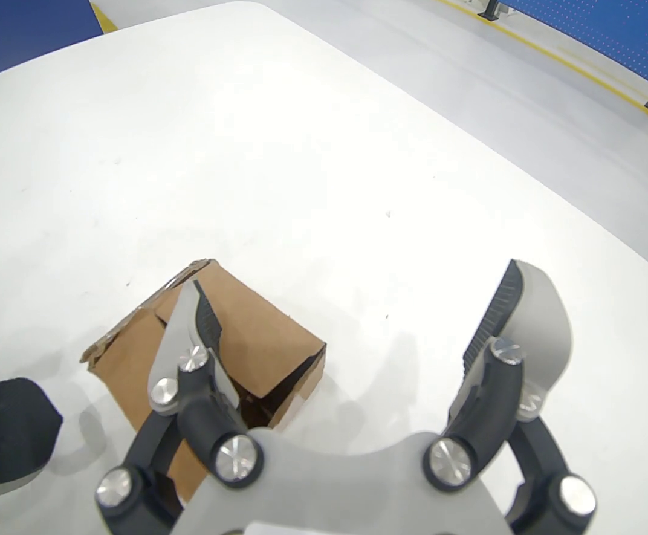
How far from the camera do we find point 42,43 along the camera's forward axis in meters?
0.92

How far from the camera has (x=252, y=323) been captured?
0.13 m

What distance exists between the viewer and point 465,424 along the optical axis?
0.06 metres

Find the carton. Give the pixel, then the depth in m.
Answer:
(270, 333), 0.132 m

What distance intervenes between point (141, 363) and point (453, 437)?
129 mm

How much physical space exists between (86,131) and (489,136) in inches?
65.73

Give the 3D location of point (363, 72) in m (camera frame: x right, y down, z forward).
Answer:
(0.060, -0.287, 0.414)

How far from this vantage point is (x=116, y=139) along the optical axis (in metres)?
0.31

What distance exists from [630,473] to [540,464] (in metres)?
0.23

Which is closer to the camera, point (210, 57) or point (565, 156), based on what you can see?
point (210, 57)

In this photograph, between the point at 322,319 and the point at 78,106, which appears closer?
the point at 322,319

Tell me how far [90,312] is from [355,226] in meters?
0.23

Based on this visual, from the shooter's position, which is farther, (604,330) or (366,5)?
(366,5)

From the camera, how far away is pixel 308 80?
1.283ft

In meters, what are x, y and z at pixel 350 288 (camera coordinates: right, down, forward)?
(0.024, 0.017, 0.243)

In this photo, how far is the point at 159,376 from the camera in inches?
3.33

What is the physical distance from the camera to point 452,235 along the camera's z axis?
0.28 meters

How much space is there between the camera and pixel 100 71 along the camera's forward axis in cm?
37.2
